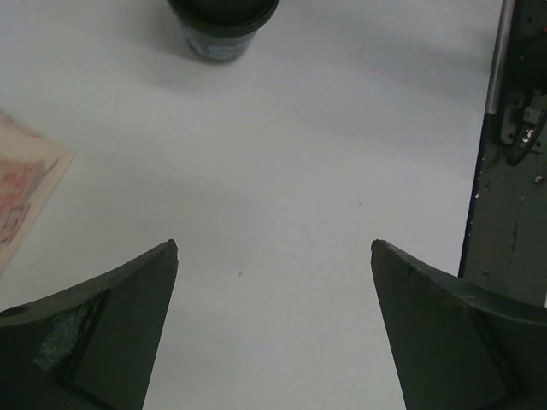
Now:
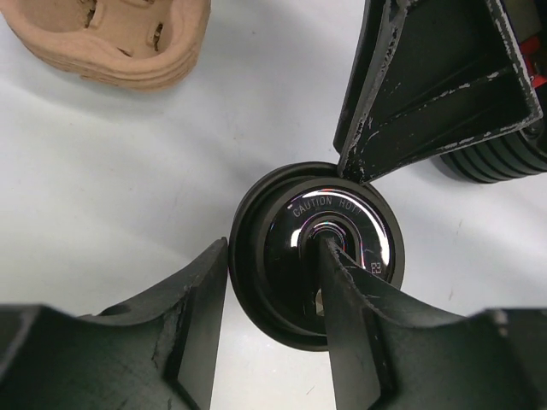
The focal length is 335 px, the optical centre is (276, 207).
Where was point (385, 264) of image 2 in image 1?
out of view
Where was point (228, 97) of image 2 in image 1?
out of view
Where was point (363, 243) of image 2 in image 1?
out of view
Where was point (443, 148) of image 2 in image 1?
out of view
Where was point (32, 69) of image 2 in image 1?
out of view
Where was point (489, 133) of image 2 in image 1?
moved
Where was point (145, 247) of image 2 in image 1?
[116, 49]
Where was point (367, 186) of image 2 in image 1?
out of view
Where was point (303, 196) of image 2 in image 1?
out of view
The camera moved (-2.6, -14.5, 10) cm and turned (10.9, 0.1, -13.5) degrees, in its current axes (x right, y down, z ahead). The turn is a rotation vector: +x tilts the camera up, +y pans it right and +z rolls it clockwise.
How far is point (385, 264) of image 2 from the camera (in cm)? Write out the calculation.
In image 1: out of view, so can't triangulate
Depth ≈ 15.3 cm
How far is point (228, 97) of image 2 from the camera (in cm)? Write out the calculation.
In image 1: out of view, so can't triangulate
Depth ≈ 25.9 cm
